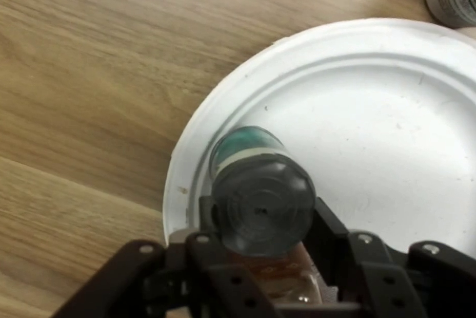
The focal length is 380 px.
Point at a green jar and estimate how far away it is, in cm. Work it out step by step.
Pixel: (260, 193)
Edge pixels: (211, 191), (315, 192)
Span in pixels = sqrt((315 - 211)^2 + (192 - 191)^2) = 104 px
Real span: about 4.2 cm
Depth = focal length * real span / span in pixels = 380 * 4.2 / 104 = 15.3 cm
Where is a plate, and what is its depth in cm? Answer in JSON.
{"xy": [407, 136], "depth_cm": 21.7}
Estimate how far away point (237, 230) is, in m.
0.15
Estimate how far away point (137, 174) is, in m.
0.23
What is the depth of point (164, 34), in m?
0.21
